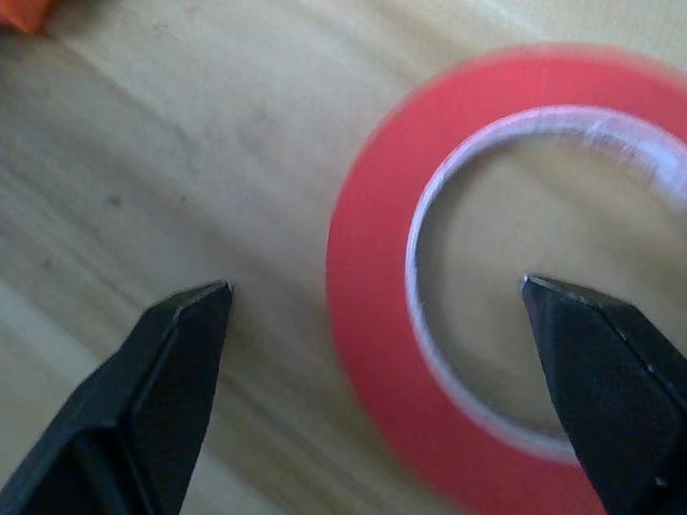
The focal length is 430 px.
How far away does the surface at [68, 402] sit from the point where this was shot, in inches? ~2.3in
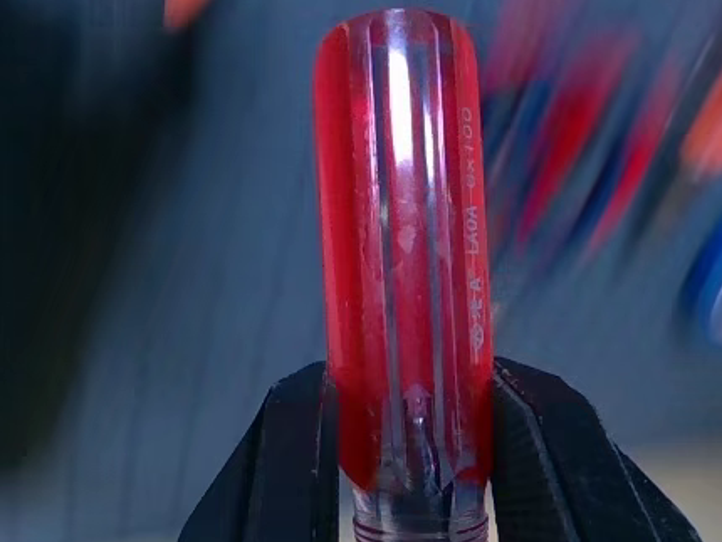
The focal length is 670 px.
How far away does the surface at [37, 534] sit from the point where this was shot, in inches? ~11.9in
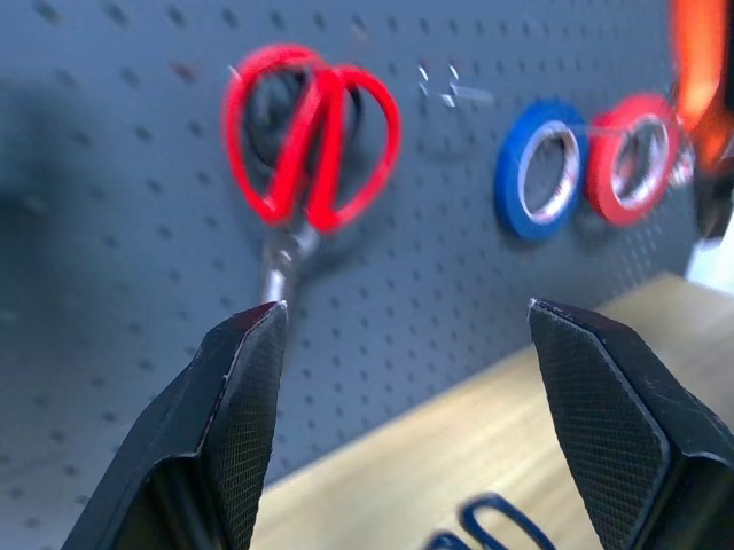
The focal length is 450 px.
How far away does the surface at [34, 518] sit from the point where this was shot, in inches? ~10.0in
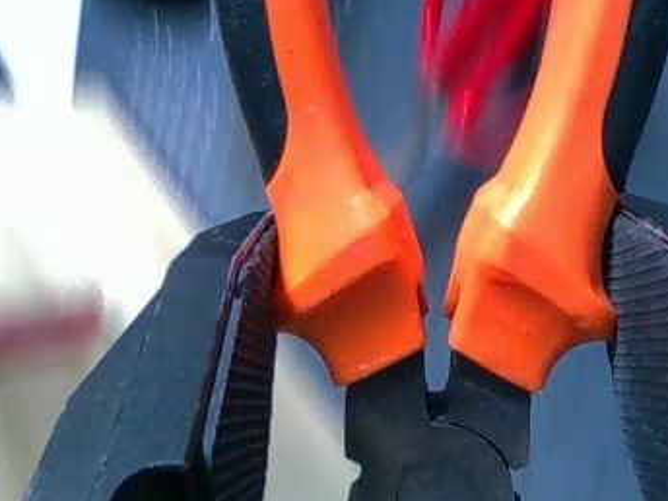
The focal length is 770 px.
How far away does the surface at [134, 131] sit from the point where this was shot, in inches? ~22.7in
